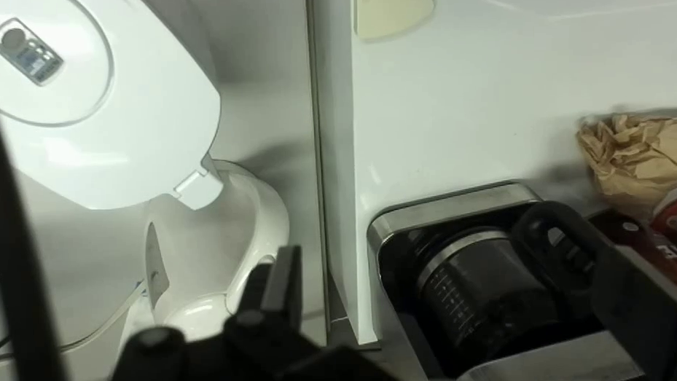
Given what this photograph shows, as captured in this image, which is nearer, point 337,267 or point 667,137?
point 667,137

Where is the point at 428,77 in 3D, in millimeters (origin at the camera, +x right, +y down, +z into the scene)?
(98, -122, 581)

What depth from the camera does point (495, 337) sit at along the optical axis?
51.4 cm

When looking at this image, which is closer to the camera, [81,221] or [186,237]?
[186,237]

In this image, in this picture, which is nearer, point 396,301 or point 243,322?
point 243,322

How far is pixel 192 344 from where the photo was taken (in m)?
0.114

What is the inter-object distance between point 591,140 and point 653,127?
75 mm

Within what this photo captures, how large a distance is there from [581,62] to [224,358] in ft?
2.009

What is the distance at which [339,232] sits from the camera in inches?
28.72

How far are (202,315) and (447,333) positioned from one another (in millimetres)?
244

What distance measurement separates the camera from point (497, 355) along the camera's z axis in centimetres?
51.1

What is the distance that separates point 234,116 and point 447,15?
29.4 centimetres

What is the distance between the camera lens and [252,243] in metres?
0.521

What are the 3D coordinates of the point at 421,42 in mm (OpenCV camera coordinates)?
(87, -154, 560)

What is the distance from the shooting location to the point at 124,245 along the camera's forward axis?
2.352 ft

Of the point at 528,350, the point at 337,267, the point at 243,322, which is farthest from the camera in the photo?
the point at 337,267

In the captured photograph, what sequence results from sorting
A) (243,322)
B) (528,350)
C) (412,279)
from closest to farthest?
(243,322), (528,350), (412,279)

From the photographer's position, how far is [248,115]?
694mm

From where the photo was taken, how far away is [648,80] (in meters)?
0.644

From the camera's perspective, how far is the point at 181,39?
14.34 inches

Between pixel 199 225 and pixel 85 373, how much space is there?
1.310 feet

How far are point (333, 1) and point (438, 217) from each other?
0.872 feet

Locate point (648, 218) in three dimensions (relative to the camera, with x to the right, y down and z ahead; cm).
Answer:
(42.8, 3.8, 72.9)
